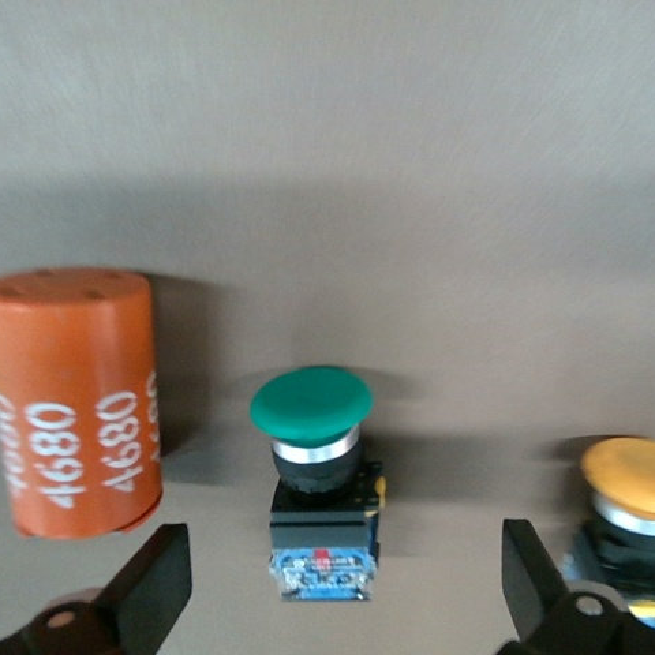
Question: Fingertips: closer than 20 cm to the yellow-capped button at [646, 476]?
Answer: yes

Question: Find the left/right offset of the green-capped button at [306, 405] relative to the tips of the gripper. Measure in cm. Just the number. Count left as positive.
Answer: +1.3

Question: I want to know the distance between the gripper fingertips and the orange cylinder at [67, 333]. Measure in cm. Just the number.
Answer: 10.0

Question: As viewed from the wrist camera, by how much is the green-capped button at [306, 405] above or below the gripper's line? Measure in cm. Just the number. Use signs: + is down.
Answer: -3.9

